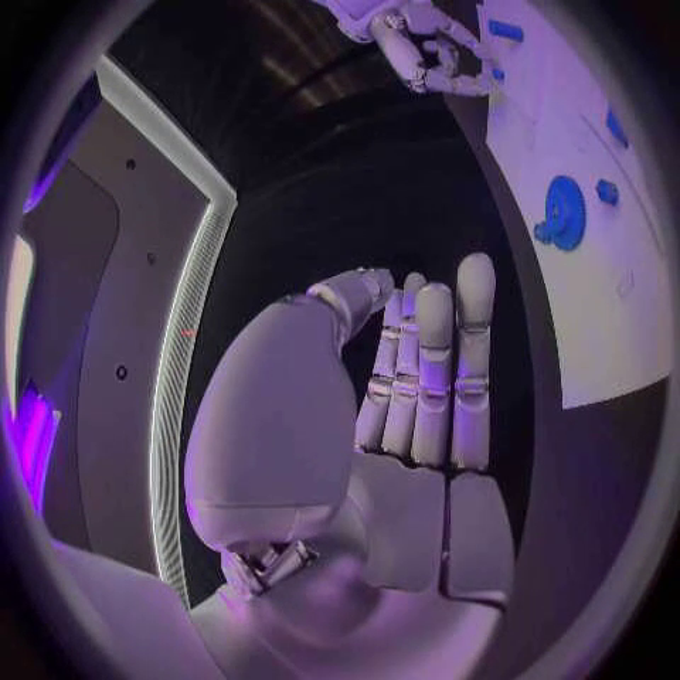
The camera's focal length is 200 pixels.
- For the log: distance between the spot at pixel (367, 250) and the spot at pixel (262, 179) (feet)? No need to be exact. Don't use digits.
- Four feet
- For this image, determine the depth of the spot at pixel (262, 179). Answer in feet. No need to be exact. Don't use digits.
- Four feet
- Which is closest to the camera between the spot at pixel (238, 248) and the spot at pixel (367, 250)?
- The spot at pixel (367, 250)
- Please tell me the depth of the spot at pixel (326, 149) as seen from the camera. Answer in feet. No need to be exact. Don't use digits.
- Three feet
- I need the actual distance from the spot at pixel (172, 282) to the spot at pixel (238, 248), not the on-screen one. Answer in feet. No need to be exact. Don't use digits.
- Two feet
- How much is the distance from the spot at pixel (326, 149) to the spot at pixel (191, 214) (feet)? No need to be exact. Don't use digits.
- Four feet
